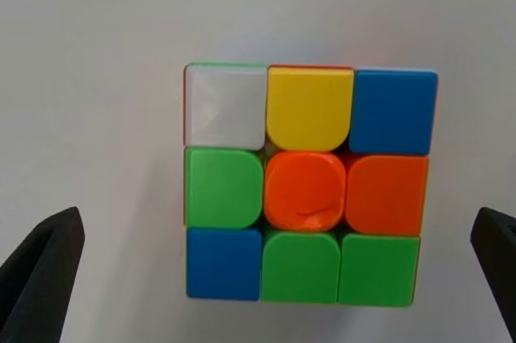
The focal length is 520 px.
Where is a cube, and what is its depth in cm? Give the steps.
Position in the image: (225, 250)
Edge pixels: (186, 262), (259, 264)
Size in the image = √((259 - 186)² + (264 - 262)²) = 73 px
True size ≈ 1.7 cm
Distance from the camera = focal length · true size / size in the image = 520 · 1.7 / 73 = 12.1 cm
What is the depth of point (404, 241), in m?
0.119
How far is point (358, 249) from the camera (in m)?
0.120
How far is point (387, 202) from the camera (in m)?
0.117
